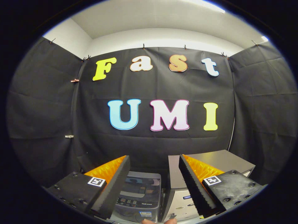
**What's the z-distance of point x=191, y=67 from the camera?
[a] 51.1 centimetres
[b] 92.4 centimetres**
[b]

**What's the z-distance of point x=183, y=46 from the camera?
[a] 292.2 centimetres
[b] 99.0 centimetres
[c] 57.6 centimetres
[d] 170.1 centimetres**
[b]

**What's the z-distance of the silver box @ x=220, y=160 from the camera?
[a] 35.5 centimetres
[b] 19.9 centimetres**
[a]

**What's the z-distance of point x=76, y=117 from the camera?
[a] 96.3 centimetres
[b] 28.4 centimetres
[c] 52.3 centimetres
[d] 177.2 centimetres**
[a]

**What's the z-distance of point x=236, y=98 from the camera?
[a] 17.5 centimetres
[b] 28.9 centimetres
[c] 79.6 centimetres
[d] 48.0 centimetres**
[c]

